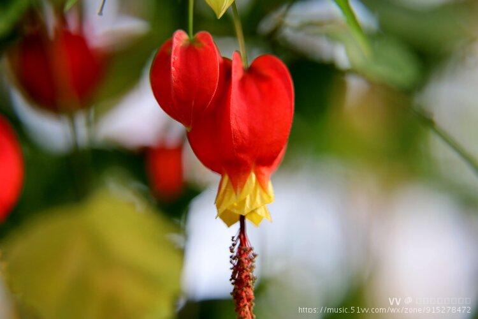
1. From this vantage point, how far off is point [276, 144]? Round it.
I'd say 0.23 m.
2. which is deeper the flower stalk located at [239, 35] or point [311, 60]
Point [311, 60] is further away.
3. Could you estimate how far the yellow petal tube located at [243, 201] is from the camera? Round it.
It's about 0.24 m away.
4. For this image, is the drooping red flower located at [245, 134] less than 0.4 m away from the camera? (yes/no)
yes
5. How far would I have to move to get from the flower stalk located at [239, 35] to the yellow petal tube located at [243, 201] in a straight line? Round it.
Just about 0.04 m.
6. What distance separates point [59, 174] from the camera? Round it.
The depth is 0.32 m.
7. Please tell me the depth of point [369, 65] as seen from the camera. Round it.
Maybe 0.31 m.
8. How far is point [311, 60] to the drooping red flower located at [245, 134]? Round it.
Around 0.10 m, point to point.
